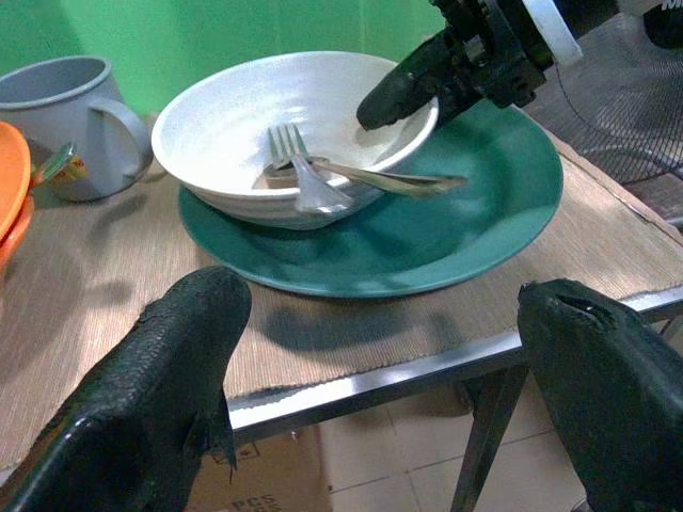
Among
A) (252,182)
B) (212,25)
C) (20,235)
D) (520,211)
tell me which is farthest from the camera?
(212,25)

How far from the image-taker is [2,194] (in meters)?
0.22

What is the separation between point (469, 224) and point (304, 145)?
12.2 cm

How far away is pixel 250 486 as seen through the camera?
57.5 centimetres

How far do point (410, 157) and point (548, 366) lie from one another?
0.14 m

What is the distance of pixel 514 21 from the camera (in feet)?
0.62

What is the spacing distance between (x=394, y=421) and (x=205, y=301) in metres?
0.85

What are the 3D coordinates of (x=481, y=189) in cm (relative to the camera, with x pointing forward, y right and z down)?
(26.9, 8.5, -4.2)

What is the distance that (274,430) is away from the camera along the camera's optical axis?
0.20 meters

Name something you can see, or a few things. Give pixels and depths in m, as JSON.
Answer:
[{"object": "spoon", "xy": [310, 192], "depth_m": 0.192}]

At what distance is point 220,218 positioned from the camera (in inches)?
9.85

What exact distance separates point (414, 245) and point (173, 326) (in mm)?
189

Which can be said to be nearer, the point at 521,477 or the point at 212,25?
the point at 212,25

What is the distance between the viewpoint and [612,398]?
0.07 metres

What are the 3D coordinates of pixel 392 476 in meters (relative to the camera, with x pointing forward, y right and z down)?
(0.799, 0.087, 0.403)

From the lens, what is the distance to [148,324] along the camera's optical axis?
2.79 inches

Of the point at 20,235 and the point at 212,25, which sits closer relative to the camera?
the point at 20,235

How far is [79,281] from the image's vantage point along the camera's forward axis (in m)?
0.26
